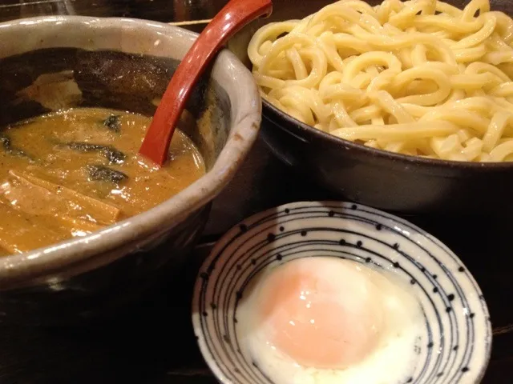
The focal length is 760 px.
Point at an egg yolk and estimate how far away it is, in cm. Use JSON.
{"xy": [321, 312], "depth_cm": 28.8}
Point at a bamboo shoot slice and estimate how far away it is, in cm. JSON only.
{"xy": [74, 197], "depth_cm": 29.4}
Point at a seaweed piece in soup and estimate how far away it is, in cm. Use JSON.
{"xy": [100, 149], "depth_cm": 32.5}
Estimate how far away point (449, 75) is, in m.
0.356
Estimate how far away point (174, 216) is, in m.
0.238
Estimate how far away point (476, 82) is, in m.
0.352
